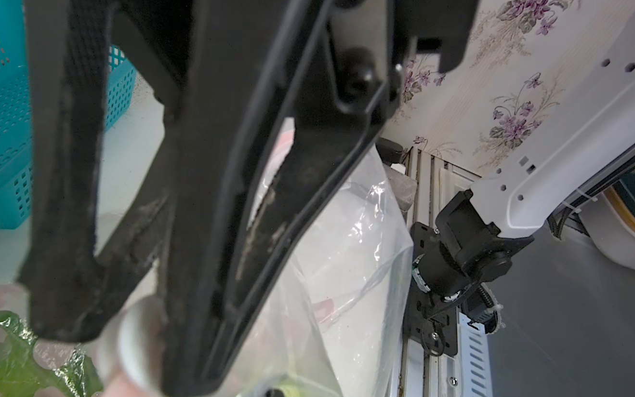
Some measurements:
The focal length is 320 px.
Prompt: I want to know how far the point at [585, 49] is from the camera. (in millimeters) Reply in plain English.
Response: The camera sees the point at [585, 49] at a depth of 598 millimeters.

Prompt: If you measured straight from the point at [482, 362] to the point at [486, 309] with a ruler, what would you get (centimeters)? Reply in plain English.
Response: Measured in 3D, the distance from the point at [482, 362] to the point at [486, 309] is 7.3 centimeters.

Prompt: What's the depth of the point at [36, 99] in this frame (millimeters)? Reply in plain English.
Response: The point at [36, 99] lies at roughly 54 millimeters from the camera.

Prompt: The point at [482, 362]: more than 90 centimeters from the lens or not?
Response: no

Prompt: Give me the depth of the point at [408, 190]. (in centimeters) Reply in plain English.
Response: The distance between the lens and the point at [408, 190] is 57.9 centimeters.

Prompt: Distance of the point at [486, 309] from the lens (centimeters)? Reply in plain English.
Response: The estimated depth of the point at [486, 309] from the camera is 48.9 centimeters.

